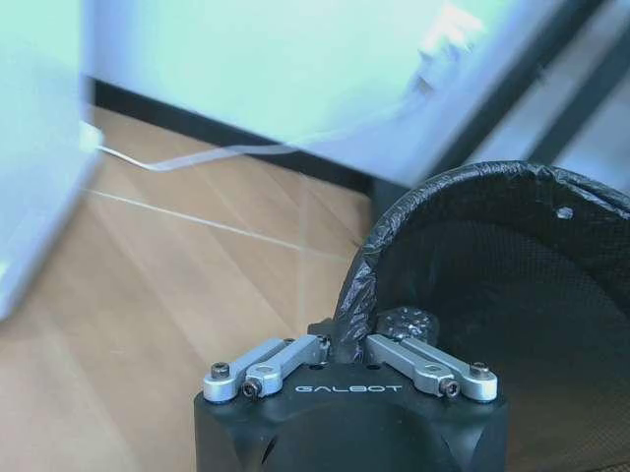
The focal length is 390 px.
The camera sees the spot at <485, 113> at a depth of 68.1 cm.
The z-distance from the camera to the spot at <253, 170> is 86.8 cm.
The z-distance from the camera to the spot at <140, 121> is 81.7 cm.
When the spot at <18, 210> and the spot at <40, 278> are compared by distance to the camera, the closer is the spot at <18, 210>.
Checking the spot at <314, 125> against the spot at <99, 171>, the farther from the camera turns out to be the spot at <314, 125>.
